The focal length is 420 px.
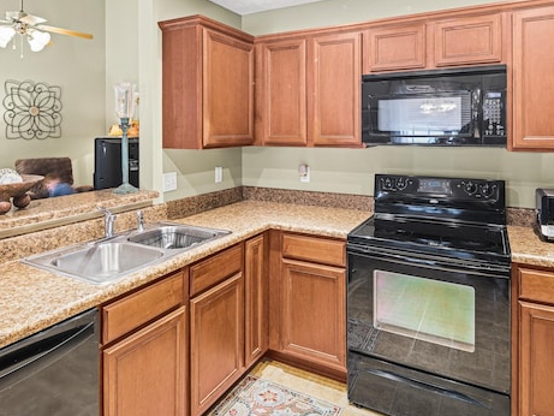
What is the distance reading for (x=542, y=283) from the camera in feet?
6.04

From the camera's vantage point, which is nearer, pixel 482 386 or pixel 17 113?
pixel 482 386

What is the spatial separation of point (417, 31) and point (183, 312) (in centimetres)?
196

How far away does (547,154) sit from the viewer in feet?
7.77

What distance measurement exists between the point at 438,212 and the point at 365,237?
2.08 ft

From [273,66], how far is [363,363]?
195cm

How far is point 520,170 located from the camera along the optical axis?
245 cm

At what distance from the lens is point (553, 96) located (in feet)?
6.91

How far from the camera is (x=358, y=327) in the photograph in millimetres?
2255

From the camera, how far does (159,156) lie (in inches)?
104

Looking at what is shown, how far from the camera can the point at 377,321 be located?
7.22 ft

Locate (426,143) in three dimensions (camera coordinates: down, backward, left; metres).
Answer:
(-0.36, -2.33, -0.83)

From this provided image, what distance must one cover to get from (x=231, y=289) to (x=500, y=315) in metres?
1.32

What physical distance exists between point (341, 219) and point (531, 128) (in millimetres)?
1136

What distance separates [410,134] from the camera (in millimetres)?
2375

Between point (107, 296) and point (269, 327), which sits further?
point (269, 327)

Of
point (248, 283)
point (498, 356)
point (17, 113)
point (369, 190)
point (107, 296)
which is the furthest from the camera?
point (17, 113)

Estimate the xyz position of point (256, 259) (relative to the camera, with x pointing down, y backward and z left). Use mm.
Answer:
(302, -2486, 120)

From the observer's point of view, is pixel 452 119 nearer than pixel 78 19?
Yes

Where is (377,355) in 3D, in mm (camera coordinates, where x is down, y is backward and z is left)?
(778, -2211, -533)

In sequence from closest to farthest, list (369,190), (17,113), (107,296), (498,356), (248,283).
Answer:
1. (107,296)
2. (498,356)
3. (248,283)
4. (369,190)
5. (17,113)

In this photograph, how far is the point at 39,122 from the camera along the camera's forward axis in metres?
4.82

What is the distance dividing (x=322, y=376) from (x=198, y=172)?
5.16 ft
